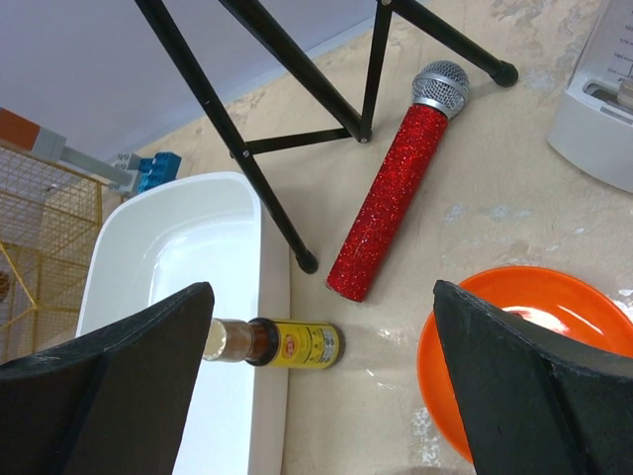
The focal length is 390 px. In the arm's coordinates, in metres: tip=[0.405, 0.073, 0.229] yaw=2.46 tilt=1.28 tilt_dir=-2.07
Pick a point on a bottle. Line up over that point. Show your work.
Bottle: pixel (262, 341)
Going straight down, the gripper lands at: (458, 341)
Gap right in the picture ≈ -0.107 m
Gap up in the picture ≈ -0.004 m
Picture right, in the arm's axes = (cos(yaw), sin(yaw)) = (cos(2.46), sin(2.46)) = (-0.777, 0.630)
Picture up, in the arm's axes = (-sin(yaw), cos(yaw)) = (-0.630, -0.777)
Move = gap right · picture right + gap up · picture up = -0.107 · (-0.777, 0.630) + (-0.004) · (-0.630, -0.777) = (0.086, -0.064) m
New position = tip + move = (0.405, 0.073) + (0.086, -0.064) = (0.491, 0.009) m
Length of the move = √(0.086² + (-0.064)²) = 0.107 m
Lined up to begin with (within 0.02 m)? 0.107 ≥ 0.02, so no
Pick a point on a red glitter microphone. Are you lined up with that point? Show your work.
Red glitter microphone: pixel (440, 88)
Going straight down, the gripper lands at: (458, 341)
Gap right in the picture ≈ 0.023 m, after correcting for the viewing angle (in raw pixels, the point is left of the landing spot)
Gap up in the picture ≈ 0.205 m
Picture right, in the arm's axes = (cos(yaw), sin(yaw)) = (cos(2.46), sin(2.46)) = (-0.777, 0.630)
Picture up, in the arm's axes = (-sin(yaw), cos(yaw)) = (-0.630, -0.777)
Move = gap right · picture right + gap up · picture up = 0.023 · (-0.777, 0.630) + 0.205 · (-0.630, -0.777) = (-0.147, -0.145) m
New position = tip + move = (0.405, 0.073) + (-0.147, -0.145) = (0.258, -0.072) m
Length of the move = √((-0.147)² + (-0.145)²) = 0.206 m
Lined up (within 0.02 m)? 0.206 ≥ 0.02, so no
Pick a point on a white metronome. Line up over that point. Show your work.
White metronome: pixel (591, 129)
Going straight down, the gripper lands at: (458, 341)
Gap right in the picture ≈ 0.117 m
Gap up in the picture ≈ 0.127 m
Picture right, in the arm's axes = (cos(yaw), sin(yaw)) = (cos(2.46), sin(2.46)) = (-0.777, 0.630)
Picture up, in the arm's axes = (-sin(yaw), cos(yaw)) = (-0.630, -0.777)
Move = gap right · picture right + gap up · picture up = 0.117 · (-0.777, 0.630) + 0.127 · (-0.630, -0.777) = (-0.171, -0.025) m
New position = tip + move = (0.405, 0.073) + (-0.171, -0.025) = (0.234, 0.048) m
Length of the move = √((-0.171)² + (-0.025)²) = 0.173 m
Lined up to begin with (within 0.02 m)? 0.173 ≥ 0.02, so no
